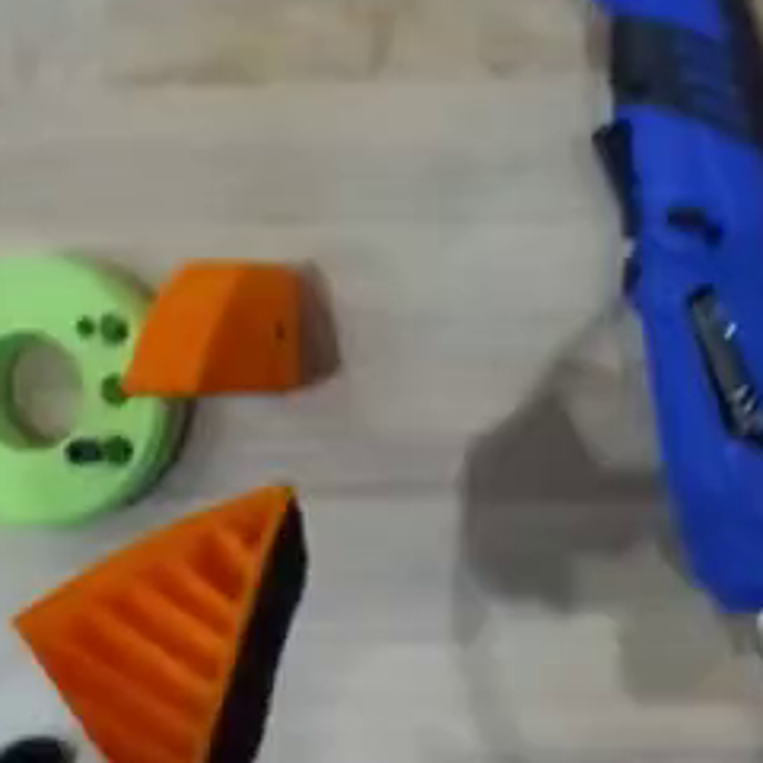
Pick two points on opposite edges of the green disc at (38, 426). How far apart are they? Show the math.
Actual size ~ 8.3 cm
Endpoints: (38, 259), (38, 522)
Size in pixels = 522 - 259 = 263 px
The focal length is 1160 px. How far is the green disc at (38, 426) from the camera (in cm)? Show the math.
Depth = focal length * actual size / size in pixels = 1160 * 8.3 / 263 = 36.6 cm
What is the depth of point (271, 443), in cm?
38.3
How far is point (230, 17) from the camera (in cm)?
37.6
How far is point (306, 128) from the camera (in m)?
0.376
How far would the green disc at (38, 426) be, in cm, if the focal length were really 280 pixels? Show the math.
Depth = focal length * actual size / size in pixels = 280 * 8.3 / 263 = 8.8 cm
